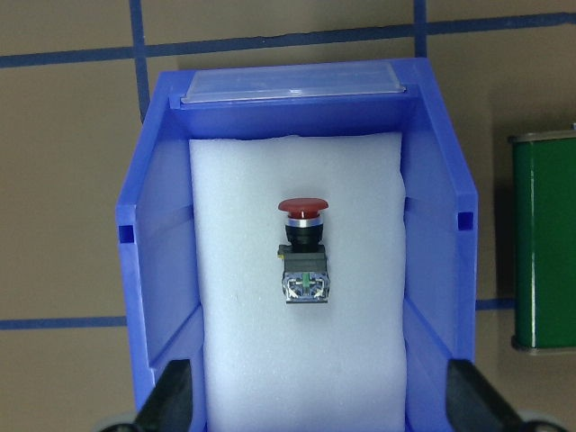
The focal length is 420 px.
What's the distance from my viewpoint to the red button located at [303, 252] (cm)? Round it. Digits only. 31
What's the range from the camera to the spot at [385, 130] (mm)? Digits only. 326
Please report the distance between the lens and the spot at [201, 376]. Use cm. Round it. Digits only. 35
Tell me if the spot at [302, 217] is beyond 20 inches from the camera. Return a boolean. False
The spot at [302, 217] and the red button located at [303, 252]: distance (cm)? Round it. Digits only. 3
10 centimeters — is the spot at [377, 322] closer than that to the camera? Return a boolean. False
